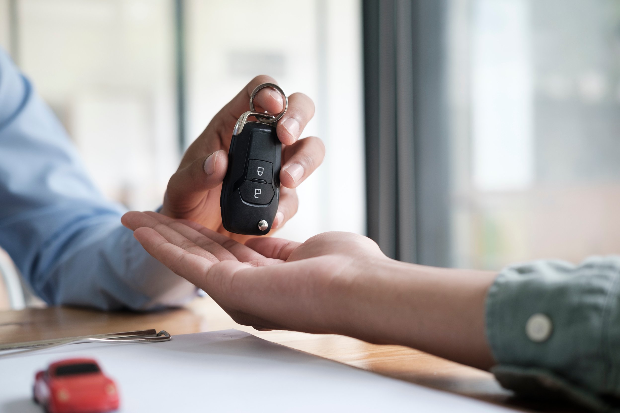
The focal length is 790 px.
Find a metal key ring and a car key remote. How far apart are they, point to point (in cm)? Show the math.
Metal key ring: pixel (278, 89), depth ≈ 52.8 cm
Car key remote: pixel (253, 172), depth ≈ 49.1 cm
Gap in the image plane ≈ 5.8 cm
Depth gap = 52.8 − 49.1 = 3.7 cm
Total distance = √(gap in the image plane² + depth gap²) = √(5.8² + 3.7²) = 6.9 cm
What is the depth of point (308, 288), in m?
0.399
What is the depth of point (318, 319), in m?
0.398
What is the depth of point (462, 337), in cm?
35.7
